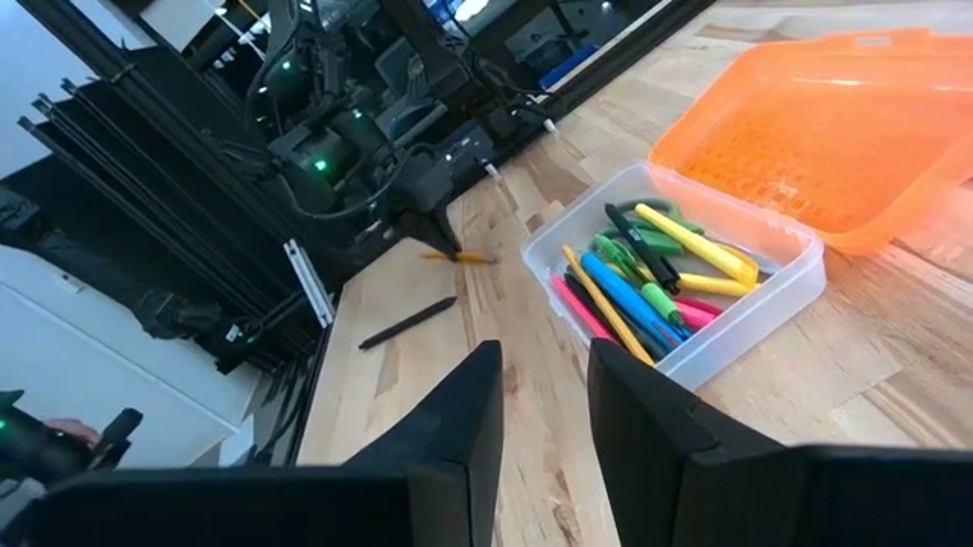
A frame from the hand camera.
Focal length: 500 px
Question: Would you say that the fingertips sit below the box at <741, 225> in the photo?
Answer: yes

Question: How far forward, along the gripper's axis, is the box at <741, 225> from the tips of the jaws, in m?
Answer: 0.21m

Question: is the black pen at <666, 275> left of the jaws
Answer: no

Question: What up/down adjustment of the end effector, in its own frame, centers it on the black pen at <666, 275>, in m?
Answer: 0.06m down

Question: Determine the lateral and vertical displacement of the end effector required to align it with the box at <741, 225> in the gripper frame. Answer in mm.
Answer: 144mm to the right; 25mm down

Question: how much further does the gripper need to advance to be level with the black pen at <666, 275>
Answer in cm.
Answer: 21cm

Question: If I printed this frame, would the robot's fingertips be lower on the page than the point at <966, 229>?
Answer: yes

